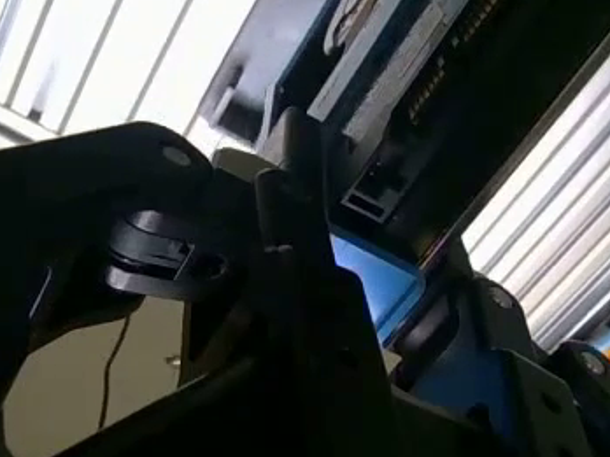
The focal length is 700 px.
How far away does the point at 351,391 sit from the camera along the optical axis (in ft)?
0.255

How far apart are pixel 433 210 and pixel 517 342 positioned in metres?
0.033

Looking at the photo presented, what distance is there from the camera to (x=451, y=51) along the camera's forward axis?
12.5 centimetres

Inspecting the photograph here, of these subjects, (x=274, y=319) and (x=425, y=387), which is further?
(x=425, y=387)

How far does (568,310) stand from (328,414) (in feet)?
1.794

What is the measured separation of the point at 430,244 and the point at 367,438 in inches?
2.71

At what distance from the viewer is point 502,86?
0.411 feet

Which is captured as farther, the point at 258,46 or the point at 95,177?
the point at 258,46

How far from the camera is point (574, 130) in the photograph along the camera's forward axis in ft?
1.603

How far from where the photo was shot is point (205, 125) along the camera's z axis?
1.640 ft

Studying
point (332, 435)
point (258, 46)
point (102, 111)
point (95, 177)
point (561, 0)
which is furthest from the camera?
point (102, 111)

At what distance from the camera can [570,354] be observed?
112 mm

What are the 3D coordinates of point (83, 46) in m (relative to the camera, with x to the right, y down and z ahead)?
(-0.152, -0.125, 0.477)

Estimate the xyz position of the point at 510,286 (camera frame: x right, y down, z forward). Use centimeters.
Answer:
(16.8, 4.7, 56.1)

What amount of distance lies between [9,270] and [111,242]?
0.073 feet

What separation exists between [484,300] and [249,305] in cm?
4.5

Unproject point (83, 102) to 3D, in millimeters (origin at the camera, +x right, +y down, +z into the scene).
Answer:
(-158, -90, 499)

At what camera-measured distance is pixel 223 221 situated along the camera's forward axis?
0.105m

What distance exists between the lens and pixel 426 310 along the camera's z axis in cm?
13.2

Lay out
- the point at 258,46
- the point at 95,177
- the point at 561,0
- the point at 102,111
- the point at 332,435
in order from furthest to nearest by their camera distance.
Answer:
the point at 102,111, the point at 258,46, the point at 561,0, the point at 95,177, the point at 332,435

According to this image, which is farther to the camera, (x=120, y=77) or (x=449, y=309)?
(x=120, y=77)

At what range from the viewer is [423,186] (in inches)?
5.26
